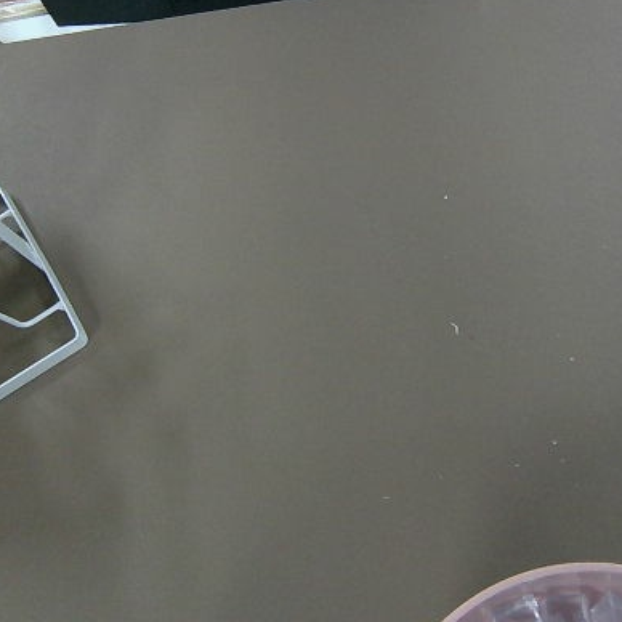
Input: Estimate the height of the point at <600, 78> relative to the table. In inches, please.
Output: Its height is 0.0 inches.
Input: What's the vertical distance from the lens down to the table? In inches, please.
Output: It's 17.2 inches up.
